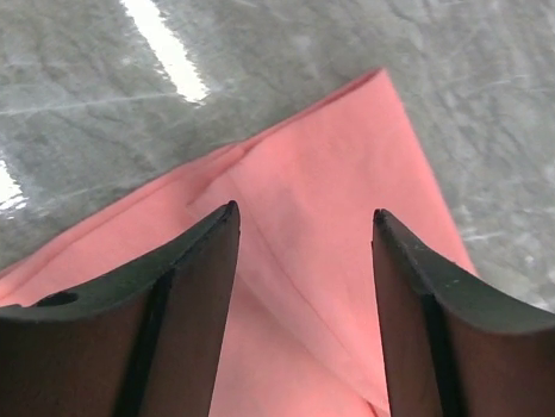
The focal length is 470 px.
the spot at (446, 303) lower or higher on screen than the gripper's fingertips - Lower.
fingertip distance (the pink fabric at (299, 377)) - 0.14 metres.
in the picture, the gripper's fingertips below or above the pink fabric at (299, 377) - Above.
